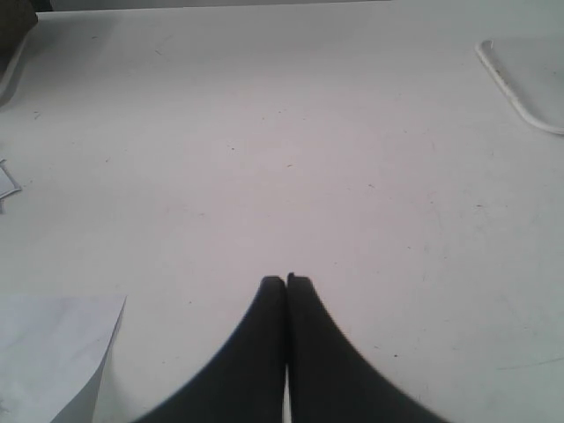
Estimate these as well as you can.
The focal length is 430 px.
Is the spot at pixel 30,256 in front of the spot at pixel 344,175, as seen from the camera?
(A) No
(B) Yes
B
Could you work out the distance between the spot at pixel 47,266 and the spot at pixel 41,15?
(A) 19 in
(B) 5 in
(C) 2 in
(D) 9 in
A
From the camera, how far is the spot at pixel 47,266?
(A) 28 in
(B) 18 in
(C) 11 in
C
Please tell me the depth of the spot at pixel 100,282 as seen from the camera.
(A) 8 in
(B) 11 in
B
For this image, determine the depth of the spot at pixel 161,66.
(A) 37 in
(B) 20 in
B
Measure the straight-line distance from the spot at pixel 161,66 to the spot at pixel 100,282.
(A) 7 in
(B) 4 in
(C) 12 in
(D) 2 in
C
